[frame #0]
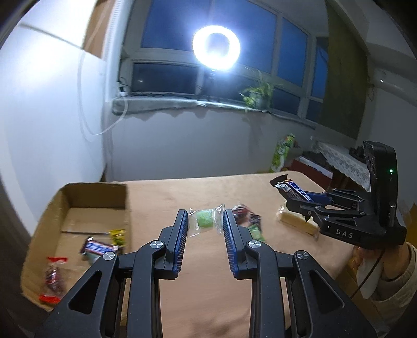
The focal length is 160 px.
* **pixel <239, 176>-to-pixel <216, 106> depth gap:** 284mm
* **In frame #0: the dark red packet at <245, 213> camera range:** 328mm
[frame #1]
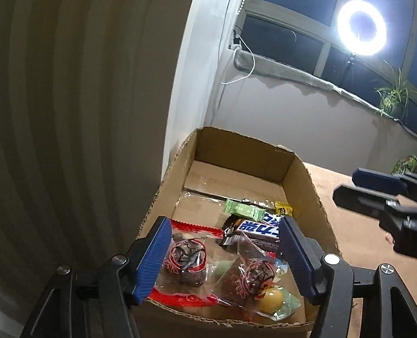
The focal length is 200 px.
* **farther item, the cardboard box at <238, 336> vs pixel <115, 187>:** pixel <115, 187>
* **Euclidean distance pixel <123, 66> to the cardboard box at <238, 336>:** 234mm
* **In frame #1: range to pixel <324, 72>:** 1284mm
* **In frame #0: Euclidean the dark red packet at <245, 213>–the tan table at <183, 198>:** 153mm
